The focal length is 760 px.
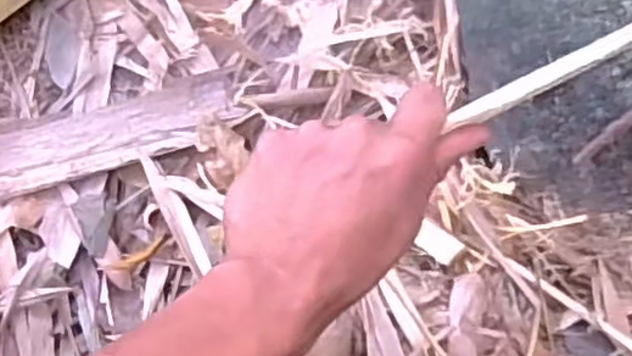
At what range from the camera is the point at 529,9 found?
447 millimetres

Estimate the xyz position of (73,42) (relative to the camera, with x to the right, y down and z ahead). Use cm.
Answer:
(-22.1, -12.4, 67.6)

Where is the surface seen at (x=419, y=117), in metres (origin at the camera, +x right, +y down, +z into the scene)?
(0.046, -0.027, 0.365)

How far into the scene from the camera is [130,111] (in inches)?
25.96

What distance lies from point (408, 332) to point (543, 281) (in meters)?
0.09

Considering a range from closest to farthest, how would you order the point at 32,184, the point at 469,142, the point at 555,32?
the point at 469,142 < the point at 555,32 < the point at 32,184

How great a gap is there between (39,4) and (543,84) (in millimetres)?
490

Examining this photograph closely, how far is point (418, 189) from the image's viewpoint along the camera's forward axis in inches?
14.37

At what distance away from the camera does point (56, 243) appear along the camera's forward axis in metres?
0.62

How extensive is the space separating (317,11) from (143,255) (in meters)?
0.25

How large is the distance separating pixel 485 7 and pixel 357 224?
192 millimetres

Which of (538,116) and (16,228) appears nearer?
(538,116)

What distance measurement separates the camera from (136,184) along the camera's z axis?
0.65 m

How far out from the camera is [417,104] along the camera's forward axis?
36.8 cm

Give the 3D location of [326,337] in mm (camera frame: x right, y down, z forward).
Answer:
(6, 106, 507)

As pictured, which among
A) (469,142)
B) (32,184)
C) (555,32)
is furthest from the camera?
(32,184)

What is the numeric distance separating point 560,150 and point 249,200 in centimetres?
21.5

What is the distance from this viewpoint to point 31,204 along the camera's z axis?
632 millimetres

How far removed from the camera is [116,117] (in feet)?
2.16

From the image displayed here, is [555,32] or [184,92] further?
[184,92]

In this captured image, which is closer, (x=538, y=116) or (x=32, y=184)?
(x=538, y=116)

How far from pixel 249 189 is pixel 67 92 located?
37.1cm

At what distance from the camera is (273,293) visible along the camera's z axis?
0.33 meters
